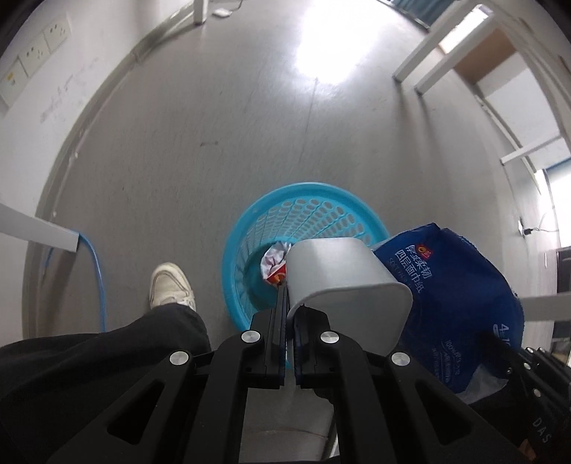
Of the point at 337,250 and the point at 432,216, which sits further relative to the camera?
the point at 432,216

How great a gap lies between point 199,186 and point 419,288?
0.523 m

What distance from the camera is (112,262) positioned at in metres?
0.435

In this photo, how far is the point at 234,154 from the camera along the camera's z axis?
571mm

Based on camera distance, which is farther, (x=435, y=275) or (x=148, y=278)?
(x=148, y=278)

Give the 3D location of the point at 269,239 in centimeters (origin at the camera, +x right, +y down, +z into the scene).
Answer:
(-3.7, 1.8, 52.1)

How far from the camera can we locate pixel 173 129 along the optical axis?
0.544 m

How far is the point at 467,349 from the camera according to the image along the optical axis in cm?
9.6

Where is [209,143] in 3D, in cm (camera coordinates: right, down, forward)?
(-20.6, -23.8, 56.0)

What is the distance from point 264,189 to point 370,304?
0.495 m

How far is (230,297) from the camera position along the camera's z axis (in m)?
0.266

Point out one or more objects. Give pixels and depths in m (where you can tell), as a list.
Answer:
- grey plastic cup (345,286): 0.095 m
- packet (452,297): 0.115 m
- blue mesh trash basket (305,211)
- blue cable (98,274)

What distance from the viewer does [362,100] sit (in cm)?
74.7

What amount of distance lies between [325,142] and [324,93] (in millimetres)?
233

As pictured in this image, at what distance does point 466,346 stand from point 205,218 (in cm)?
53.1

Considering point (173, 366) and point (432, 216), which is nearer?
point (173, 366)

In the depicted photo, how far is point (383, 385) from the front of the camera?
0.194 feet

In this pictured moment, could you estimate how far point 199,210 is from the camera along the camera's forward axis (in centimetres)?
51.9
